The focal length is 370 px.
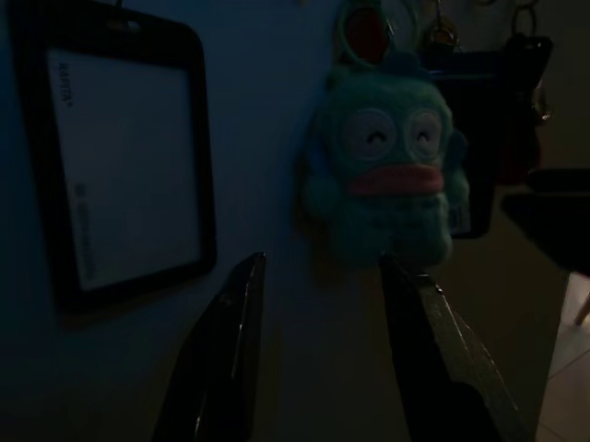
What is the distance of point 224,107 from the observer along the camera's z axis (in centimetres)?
16.6

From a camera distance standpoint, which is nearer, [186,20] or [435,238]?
[186,20]

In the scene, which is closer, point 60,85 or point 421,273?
point 421,273

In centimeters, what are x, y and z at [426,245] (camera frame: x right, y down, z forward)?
(6.1, 1.0, 18.4)

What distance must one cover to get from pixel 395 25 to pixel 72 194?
17.0 cm

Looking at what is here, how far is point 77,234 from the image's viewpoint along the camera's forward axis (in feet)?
0.438

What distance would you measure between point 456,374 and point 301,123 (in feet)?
0.486

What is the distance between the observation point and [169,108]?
0.488ft

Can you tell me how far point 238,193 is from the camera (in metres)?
0.182

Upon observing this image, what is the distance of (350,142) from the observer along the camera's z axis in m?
0.173

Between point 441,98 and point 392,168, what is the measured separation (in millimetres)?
43

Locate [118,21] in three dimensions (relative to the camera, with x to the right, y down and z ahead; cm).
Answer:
(-6.3, -7.1, 13.0)

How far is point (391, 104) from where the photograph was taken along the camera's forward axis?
17.0 centimetres

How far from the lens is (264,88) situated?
6.88 inches

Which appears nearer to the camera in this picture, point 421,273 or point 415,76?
point 421,273

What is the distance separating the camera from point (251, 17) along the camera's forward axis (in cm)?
16.2

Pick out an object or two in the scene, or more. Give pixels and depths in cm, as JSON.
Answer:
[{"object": "plush", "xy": [385, 180], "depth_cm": 17.4}]

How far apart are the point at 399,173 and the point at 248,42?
8.9cm
